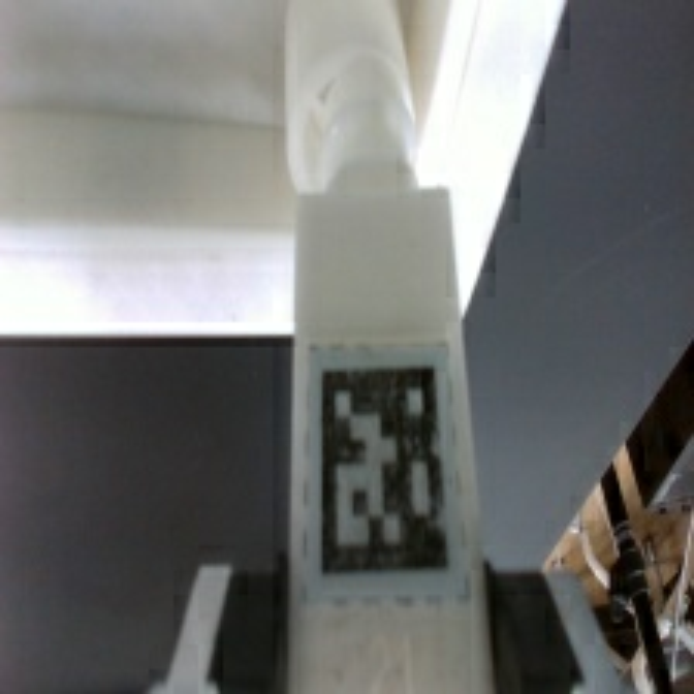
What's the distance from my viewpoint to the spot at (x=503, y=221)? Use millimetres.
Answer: I'd say 189 millimetres.
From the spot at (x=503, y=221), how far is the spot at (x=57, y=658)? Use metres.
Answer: Straight line: 0.334 metres.
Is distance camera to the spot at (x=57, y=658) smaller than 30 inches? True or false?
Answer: True.
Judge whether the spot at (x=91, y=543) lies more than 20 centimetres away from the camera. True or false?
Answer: True.
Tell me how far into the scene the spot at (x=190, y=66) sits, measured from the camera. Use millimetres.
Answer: 141 millimetres, roughly.
